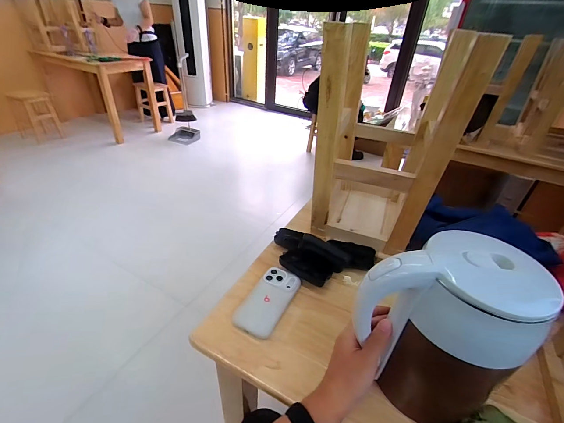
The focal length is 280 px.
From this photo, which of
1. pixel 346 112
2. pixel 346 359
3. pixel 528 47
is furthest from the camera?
pixel 528 47

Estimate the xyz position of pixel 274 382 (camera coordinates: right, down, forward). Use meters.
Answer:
(-0.011, 0.258, 0.424)

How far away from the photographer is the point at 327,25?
1.471 feet

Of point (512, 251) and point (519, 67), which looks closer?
point (512, 251)

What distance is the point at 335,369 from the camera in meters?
0.377

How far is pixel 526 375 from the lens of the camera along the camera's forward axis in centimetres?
45.7

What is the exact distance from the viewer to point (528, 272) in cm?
33.2

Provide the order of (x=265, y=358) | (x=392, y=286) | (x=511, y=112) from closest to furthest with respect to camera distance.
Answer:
(x=392, y=286)
(x=265, y=358)
(x=511, y=112)

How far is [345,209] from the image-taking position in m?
0.789

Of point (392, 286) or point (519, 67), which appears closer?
point (392, 286)

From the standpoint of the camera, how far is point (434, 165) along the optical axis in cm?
50.2

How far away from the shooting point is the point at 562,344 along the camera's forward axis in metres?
0.461

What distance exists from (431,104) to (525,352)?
566 mm

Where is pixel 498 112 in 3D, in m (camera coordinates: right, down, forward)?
(0.939, -0.428, 1.244)

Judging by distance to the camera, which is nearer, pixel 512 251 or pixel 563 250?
pixel 512 251

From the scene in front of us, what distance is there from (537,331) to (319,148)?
1.374 feet

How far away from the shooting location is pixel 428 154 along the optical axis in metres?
0.504

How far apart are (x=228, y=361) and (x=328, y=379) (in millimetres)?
162

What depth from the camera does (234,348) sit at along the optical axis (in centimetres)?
46.1

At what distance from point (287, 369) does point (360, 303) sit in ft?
0.593

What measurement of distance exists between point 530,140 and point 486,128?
17.7cm

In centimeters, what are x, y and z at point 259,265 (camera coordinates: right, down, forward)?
(-4.9, 11.8, 61.6)

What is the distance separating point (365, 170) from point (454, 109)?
171 millimetres
